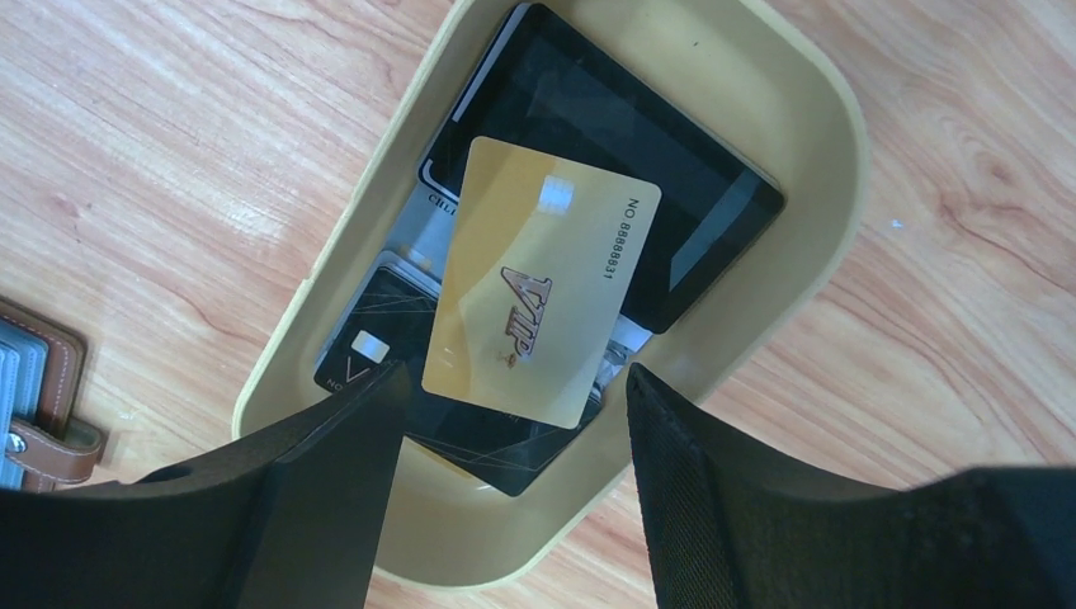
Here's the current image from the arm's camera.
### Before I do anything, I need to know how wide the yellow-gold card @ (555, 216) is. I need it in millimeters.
54

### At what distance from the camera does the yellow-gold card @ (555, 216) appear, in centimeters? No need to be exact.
15

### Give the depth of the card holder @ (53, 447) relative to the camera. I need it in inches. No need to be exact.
8

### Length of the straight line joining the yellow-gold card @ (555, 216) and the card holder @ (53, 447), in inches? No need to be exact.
8

